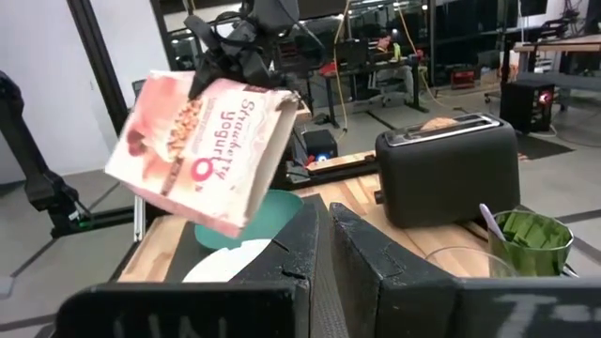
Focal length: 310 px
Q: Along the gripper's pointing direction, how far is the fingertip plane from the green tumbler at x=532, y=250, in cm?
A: 21 centimeters
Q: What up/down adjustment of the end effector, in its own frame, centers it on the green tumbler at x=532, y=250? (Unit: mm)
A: down 165 millimeters
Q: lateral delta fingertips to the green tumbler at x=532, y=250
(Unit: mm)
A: right 267 millimeters
